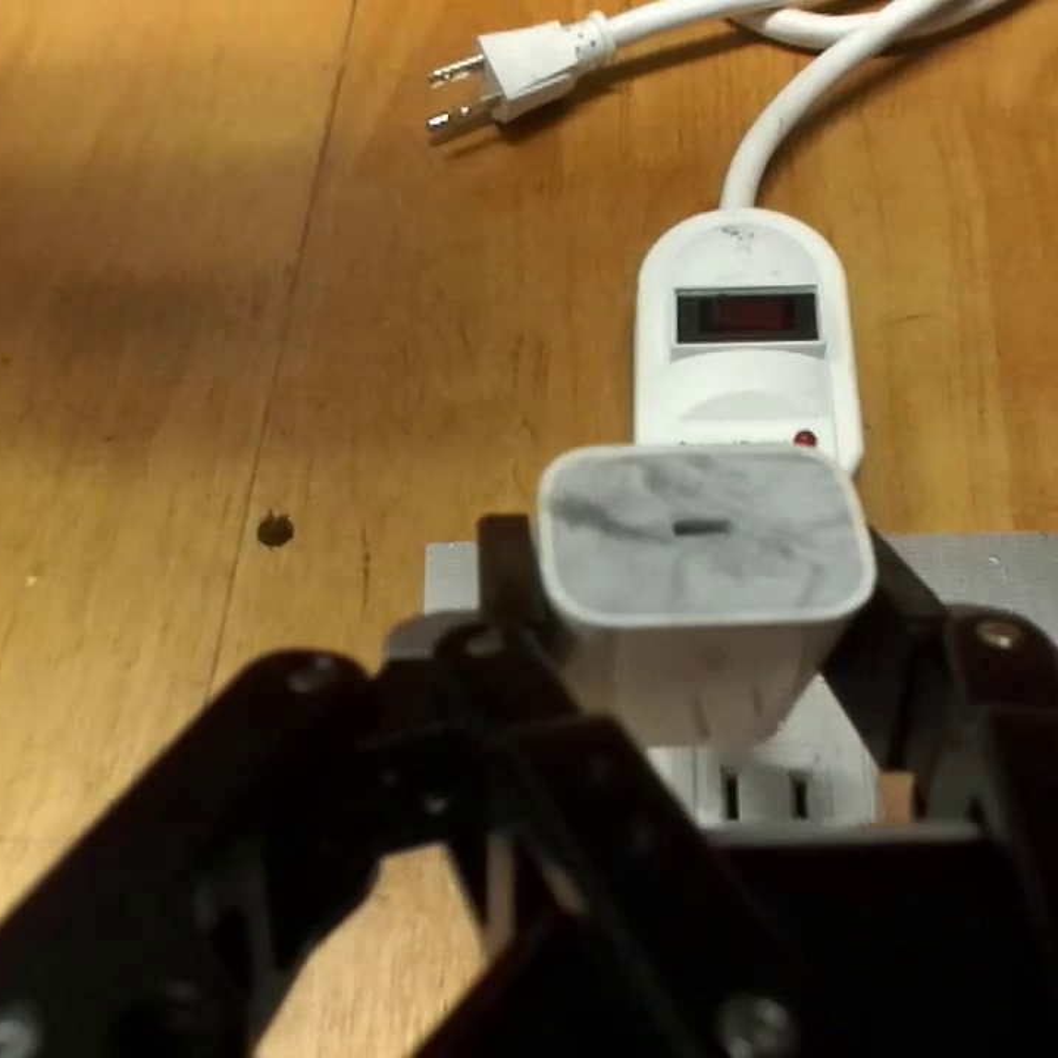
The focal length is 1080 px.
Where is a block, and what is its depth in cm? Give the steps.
Pixel: (704, 544)
Opposite edges: (545, 598), (870, 598)
Size in the image = 870 - 545 = 325 px
Actual size ≈ 4.2 cm
Distance = focal length · actual size / size in the image = 1080 · 4.2 / 325 = 14.0 cm
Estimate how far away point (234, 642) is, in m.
0.263
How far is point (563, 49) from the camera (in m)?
0.313
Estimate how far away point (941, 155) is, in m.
0.309
